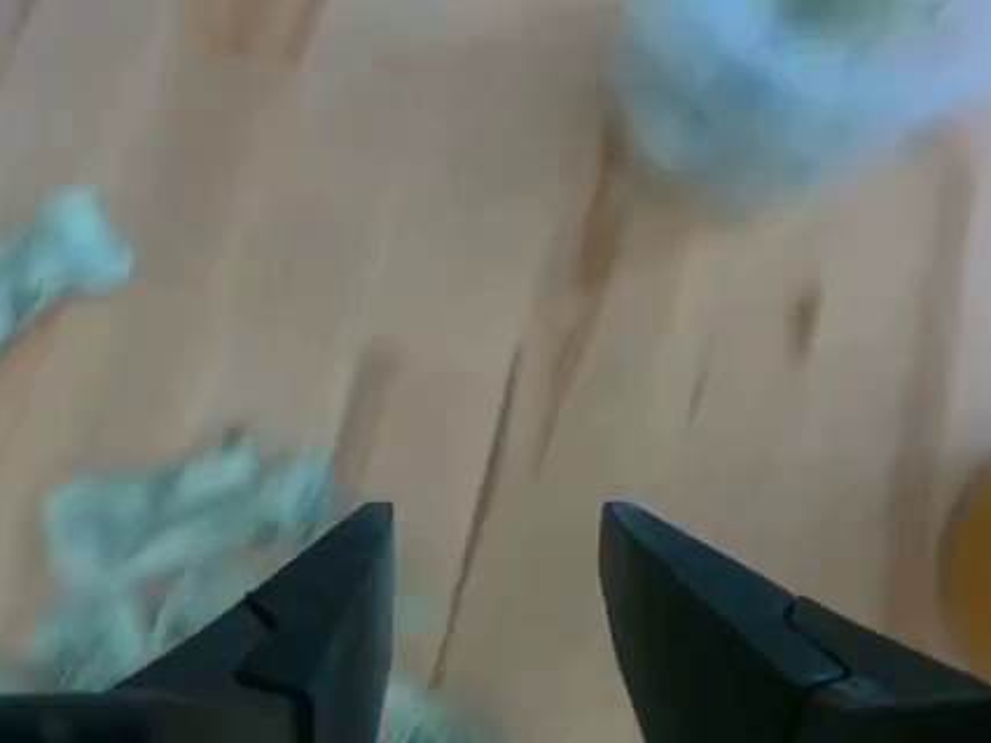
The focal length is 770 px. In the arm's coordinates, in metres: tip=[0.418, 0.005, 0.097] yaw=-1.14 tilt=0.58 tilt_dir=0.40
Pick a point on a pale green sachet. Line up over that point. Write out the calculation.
Pale green sachet: pixel (68, 258)
Where the gripper would land: (472, 567)
Gap right in the picture ≈ -0.114 m
Gap up in the picture ≈ 0.085 m
Picture right, in the arm's axes = (cos(yaw), sin(yaw)) = (cos(-1.14), sin(-1.14)) = (0.418, -0.909)
Picture up, in the arm's axes = (-sin(yaw), cos(yaw)) = (0.909, 0.418)
Move = gap right * picture right + gap up * picture up = -0.114 * (0.418, -0.909) + 0.085 * (0.909, 0.418) = (0.030, 0.139) m
Target = tip + move = (0.418, 0.005) + (0.030, 0.139) = (0.448, 0.144) m
Length of the move = sqrt(0.030^2 + 0.139^2) = 0.142 m
Already lined up (within 0.02 m)? 0.142 >= 0.02, so no
